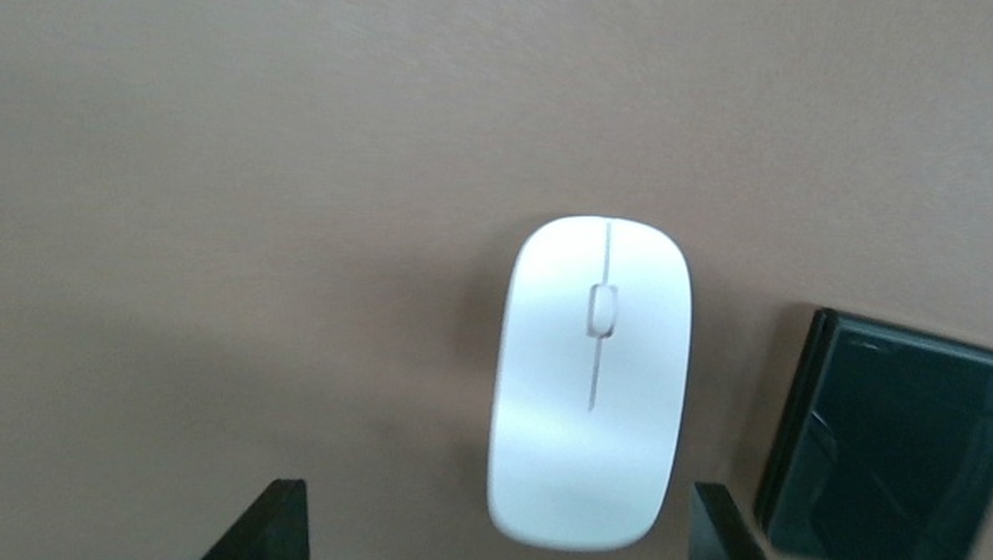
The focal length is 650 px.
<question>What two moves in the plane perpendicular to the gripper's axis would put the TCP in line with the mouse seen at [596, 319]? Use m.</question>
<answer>right 0.028 and up 0.037</answer>
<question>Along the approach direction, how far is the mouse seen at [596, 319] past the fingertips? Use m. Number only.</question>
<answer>0.044</answer>
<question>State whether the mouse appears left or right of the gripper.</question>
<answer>right</answer>
